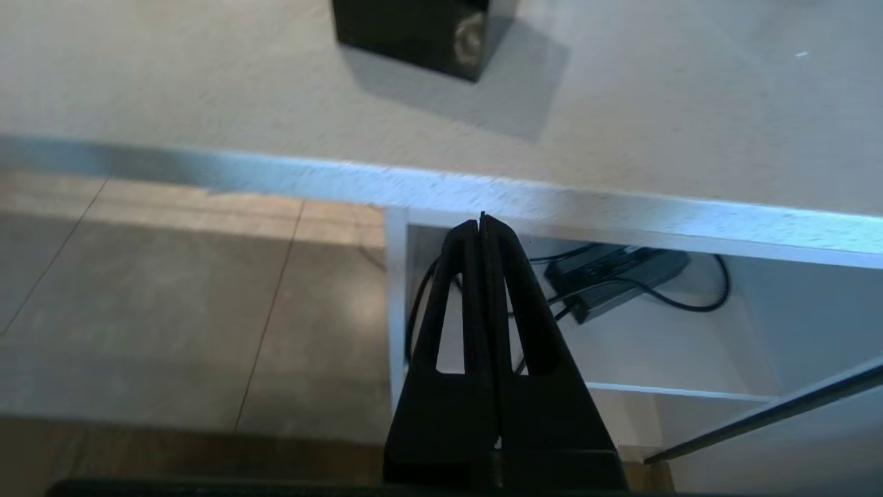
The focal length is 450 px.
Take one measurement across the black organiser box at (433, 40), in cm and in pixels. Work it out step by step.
True span ≈ 14.0 cm
Edge pixels: (338, 40), (501, 40)
Span in pixels = 501 − 338 = 163 px
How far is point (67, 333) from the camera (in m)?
1.126
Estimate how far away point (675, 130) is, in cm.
33.3
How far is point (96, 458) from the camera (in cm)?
98.7
